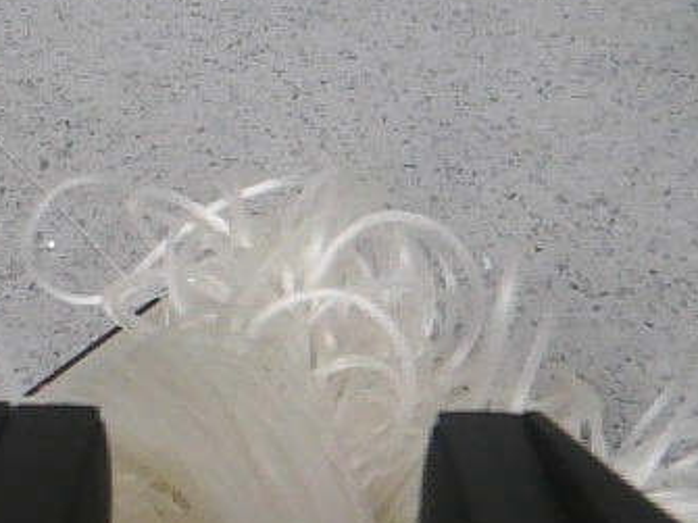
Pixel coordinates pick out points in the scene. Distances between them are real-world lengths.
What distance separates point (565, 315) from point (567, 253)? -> 21mm
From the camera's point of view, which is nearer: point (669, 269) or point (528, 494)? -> point (528, 494)
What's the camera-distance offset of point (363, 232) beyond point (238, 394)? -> 37mm
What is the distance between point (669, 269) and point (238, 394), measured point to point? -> 180mm
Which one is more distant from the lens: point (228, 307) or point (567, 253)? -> point (567, 253)
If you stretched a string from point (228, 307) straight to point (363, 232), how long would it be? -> 32mm
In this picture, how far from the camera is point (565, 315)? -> 278mm
